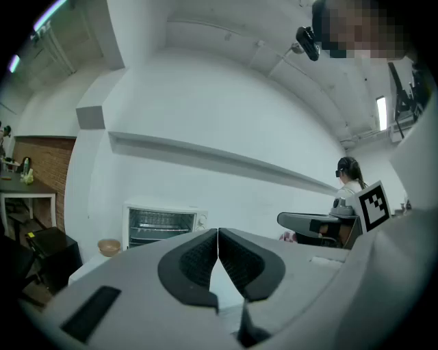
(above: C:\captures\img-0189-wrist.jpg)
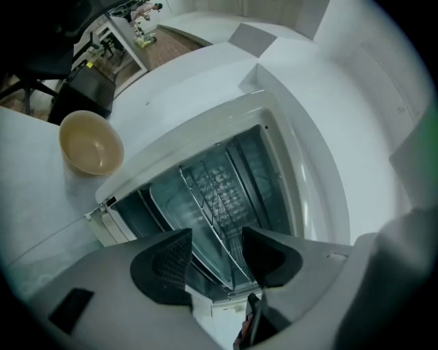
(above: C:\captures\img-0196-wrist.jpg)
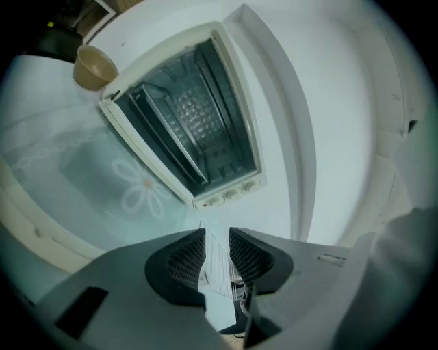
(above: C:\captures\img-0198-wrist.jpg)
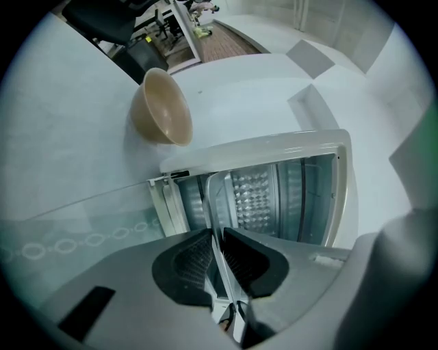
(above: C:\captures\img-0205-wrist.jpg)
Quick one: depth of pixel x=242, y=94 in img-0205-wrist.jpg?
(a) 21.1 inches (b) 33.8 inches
a
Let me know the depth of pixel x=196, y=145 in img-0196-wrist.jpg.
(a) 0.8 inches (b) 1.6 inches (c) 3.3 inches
c
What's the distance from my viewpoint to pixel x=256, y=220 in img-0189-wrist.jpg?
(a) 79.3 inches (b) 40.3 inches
b
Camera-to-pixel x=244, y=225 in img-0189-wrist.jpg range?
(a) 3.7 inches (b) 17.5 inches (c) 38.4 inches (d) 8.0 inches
c
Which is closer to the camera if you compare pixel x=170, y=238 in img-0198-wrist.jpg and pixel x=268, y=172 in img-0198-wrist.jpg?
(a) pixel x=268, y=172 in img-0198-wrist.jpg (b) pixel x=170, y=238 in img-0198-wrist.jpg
b
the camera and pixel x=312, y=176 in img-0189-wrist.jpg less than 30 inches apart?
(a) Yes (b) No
b
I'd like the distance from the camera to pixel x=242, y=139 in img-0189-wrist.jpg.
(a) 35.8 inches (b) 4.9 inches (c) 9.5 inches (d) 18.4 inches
a
